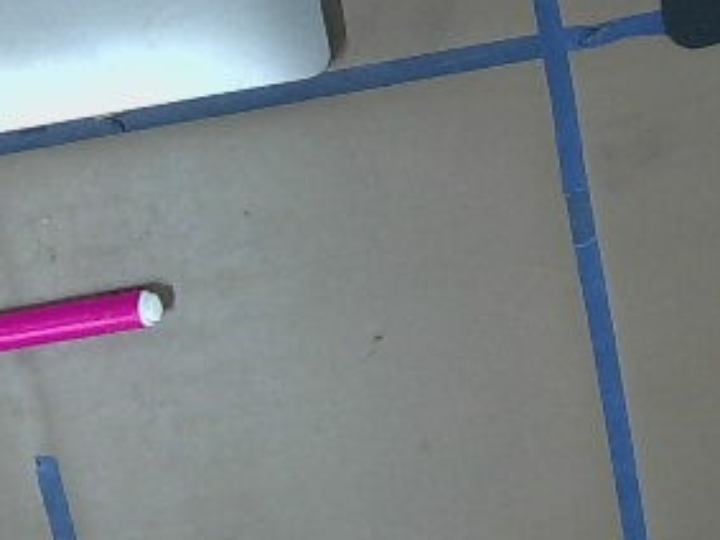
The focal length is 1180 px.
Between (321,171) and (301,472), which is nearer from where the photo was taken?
(321,171)

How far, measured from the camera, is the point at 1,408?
0.544 metres

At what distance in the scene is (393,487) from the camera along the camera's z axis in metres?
0.530

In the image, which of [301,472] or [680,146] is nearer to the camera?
[680,146]

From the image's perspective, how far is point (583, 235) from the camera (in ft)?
1.604

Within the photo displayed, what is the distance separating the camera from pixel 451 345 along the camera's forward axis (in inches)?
20.06

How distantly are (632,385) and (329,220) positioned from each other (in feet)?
0.482

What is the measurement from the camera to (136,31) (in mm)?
483

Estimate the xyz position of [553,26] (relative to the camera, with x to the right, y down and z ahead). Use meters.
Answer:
(0.077, -0.098, 0.467)

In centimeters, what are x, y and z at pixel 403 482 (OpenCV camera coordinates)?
(2.0, 9.2, 52.9)

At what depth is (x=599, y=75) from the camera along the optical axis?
47.0 centimetres

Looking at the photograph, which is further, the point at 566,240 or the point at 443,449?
the point at 443,449

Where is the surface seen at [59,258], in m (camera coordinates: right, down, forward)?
(-0.125, -0.006, 0.522)

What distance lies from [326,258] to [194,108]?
83mm

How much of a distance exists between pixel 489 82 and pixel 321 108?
0.070 m

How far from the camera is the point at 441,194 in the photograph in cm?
49.2

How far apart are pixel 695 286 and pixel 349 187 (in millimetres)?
151

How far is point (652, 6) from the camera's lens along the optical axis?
1.508 ft

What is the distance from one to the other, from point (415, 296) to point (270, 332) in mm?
64

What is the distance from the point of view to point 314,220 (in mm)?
502

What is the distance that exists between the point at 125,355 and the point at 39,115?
0.354ft
